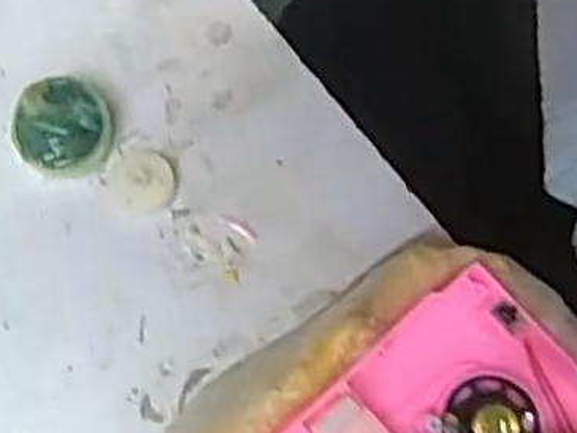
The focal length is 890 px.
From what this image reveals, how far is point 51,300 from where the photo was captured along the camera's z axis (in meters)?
0.301

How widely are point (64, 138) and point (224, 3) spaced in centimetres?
8.0

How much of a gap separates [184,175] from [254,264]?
39 millimetres

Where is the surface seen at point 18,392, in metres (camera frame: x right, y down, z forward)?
(-0.090, 0.059, 0.294)

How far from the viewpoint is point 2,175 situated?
304 millimetres

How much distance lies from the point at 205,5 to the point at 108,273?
104 millimetres

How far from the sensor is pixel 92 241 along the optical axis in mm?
306

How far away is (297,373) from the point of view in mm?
267

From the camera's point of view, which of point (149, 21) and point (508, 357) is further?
point (149, 21)

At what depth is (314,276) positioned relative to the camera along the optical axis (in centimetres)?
31.5

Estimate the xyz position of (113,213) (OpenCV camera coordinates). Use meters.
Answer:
(-0.061, -0.001, 0.307)

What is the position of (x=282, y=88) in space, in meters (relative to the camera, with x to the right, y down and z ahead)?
(-0.002, -0.046, 0.323)

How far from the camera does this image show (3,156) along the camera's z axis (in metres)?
0.305

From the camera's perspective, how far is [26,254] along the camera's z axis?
0.986 ft

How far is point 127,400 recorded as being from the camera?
298 mm

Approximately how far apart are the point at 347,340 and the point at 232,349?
0.052 meters

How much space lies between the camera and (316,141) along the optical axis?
322 millimetres

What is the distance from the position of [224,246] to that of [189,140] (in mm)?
40

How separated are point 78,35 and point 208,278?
0.328 feet
